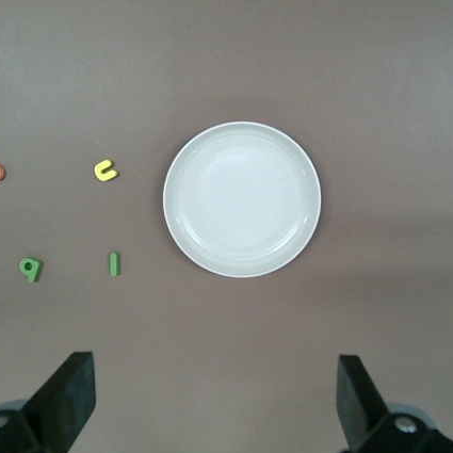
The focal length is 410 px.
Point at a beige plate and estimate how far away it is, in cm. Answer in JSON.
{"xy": [243, 198], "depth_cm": 53.7}
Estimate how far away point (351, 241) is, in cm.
55.6
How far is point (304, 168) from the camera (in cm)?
51.7
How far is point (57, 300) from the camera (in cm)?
56.7
